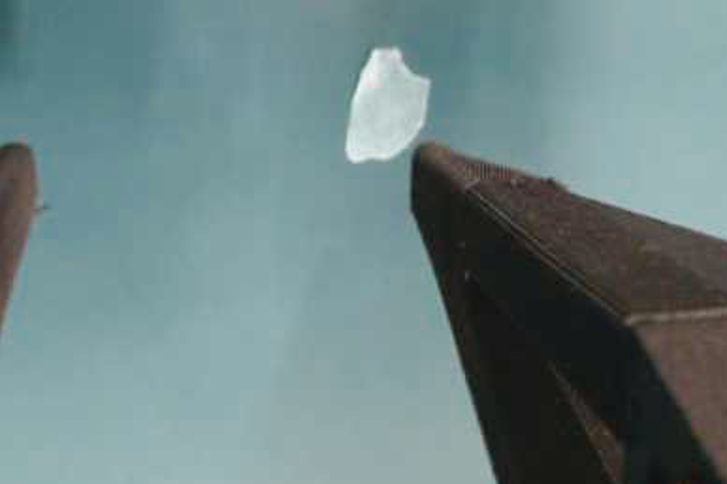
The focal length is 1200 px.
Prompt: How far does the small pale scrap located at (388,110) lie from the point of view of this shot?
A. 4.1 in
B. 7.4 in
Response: B. 7.4 in

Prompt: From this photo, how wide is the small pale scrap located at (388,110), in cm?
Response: 1.2 cm.

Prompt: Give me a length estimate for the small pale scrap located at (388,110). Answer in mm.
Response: 17 mm.

